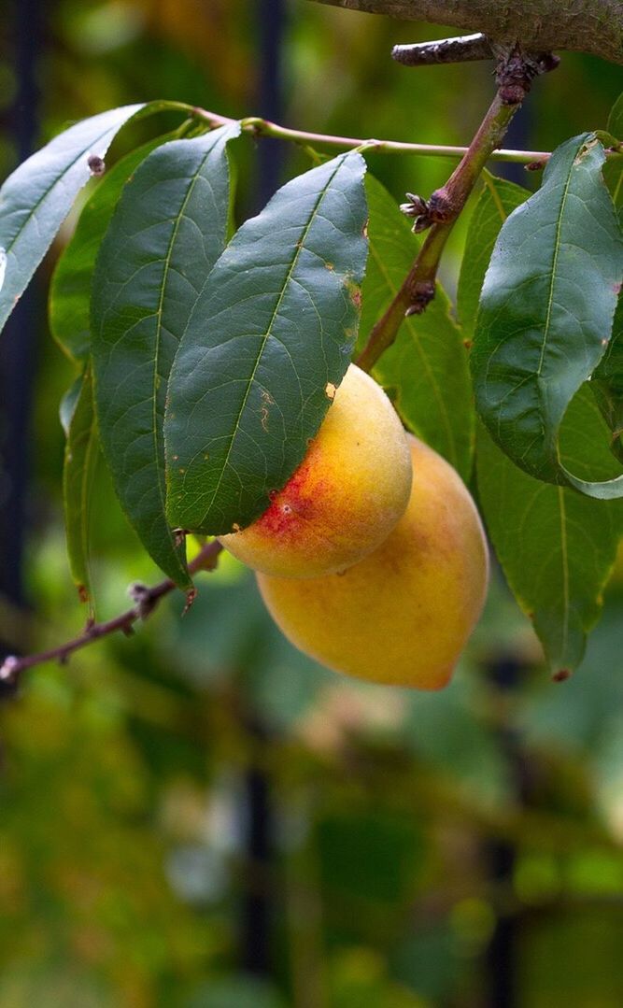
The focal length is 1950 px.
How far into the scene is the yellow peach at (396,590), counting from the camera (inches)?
22.8 inches.

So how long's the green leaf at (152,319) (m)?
0.116 metres.

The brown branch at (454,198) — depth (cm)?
51.4 centimetres.

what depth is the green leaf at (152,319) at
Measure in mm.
541 millimetres.

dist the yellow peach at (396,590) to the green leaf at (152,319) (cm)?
11.1 centimetres.

